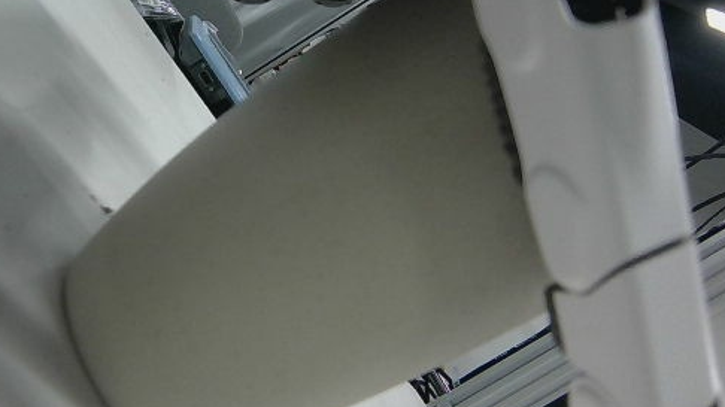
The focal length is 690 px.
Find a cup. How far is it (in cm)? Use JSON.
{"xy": [312, 273], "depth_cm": 11.4}
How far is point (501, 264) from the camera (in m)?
0.110
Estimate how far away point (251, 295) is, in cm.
11.8
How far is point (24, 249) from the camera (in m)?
0.149
